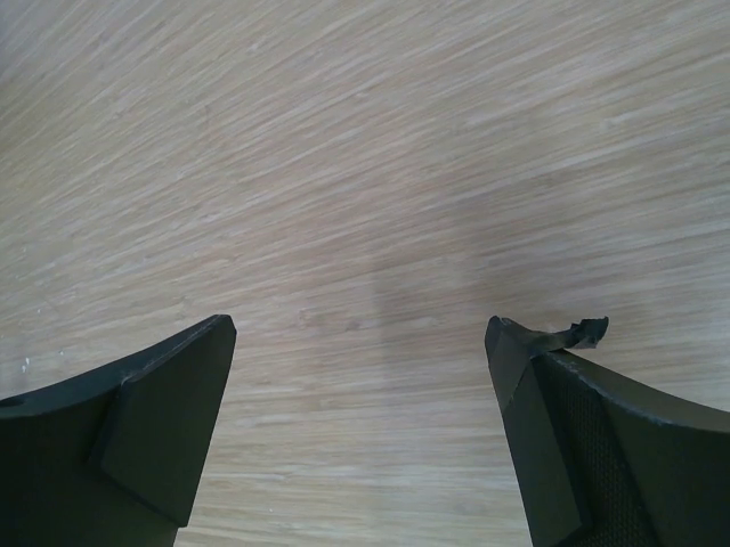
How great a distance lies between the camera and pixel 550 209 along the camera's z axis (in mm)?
191

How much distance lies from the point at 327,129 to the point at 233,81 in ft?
0.308

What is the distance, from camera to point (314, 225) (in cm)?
25.6

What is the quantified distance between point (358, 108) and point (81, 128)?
0.302 m

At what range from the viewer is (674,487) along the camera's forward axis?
61 millimetres

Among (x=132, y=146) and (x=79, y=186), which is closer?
(x=132, y=146)

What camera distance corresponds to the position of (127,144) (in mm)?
361

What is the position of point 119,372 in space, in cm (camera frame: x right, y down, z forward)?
(-5.2, 2.1, 9.3)

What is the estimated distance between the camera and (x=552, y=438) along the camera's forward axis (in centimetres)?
9.5

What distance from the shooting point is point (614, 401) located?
7.6 centimetres

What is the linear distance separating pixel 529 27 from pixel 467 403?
0.173 meters

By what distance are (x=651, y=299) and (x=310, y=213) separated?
0.567 ft

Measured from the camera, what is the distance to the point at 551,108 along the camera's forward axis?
0.193 meters

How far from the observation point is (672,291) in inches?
6.55

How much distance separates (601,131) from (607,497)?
0.153 metres

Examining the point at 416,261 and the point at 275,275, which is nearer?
the point at 416,261

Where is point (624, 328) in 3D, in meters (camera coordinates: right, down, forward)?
(0.101, 0.022, 0.174)

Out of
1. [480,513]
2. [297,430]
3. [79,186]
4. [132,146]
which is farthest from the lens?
[79,186]

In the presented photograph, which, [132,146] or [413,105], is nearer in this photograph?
[413,105]

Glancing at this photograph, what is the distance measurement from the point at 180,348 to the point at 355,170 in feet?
0.523

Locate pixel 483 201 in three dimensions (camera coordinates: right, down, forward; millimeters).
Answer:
(54, -33, 206)

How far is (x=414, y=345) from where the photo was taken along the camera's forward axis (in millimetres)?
219

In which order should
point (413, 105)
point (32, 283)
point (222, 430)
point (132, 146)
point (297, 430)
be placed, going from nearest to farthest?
point (413, 105) → point (297, 430) → point (222, 430) → point (132, 146) → point (32, 283)
